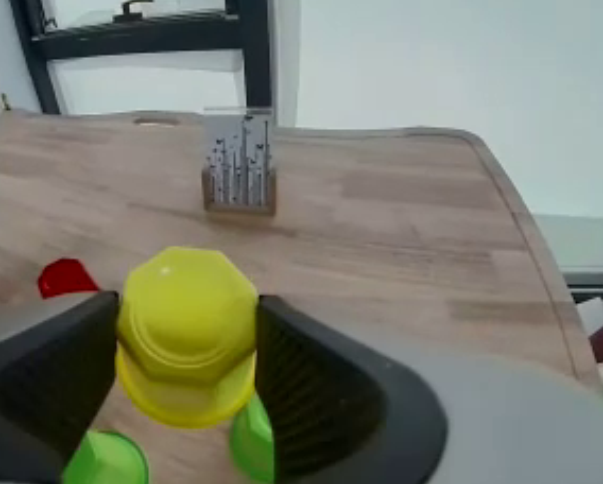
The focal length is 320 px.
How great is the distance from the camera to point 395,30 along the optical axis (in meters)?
0.76

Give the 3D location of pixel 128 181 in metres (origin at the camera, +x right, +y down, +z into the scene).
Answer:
(-0.282, -0.090, 0.470)

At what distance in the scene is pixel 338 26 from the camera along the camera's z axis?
0.76m

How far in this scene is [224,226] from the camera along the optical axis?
42.1 cm

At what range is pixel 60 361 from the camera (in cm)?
6.2

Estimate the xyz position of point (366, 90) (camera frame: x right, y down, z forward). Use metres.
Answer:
(0.207, -0.419, 0.882)

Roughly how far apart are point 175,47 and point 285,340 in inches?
37.65

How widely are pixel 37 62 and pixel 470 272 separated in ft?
4.57

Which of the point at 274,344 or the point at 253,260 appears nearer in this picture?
the point at 274,344

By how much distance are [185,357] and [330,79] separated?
0.92 metres

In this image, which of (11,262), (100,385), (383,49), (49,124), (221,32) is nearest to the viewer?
(100,385)

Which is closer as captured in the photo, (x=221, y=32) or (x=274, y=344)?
(x=274, y=344)

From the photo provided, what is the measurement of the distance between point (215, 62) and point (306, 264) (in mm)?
731

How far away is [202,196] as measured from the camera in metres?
0.46

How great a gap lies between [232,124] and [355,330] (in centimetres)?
35.2

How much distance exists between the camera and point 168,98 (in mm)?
917

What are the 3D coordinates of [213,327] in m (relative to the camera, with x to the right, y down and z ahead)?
(-0.026, 0.028, 0.102)

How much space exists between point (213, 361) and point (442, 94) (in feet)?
3.24

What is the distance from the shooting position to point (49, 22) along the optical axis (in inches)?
28.60

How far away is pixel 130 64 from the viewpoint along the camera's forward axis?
827 mm

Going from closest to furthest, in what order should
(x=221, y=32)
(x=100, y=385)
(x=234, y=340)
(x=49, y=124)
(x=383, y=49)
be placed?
(x=100, y=385)
(x=234, y=340)
(x=49, y=124)
(x=221, y=32)
(x=383, y=49)

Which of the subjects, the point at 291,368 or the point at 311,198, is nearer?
the point at 291,368

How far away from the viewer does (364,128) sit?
0.97 metres
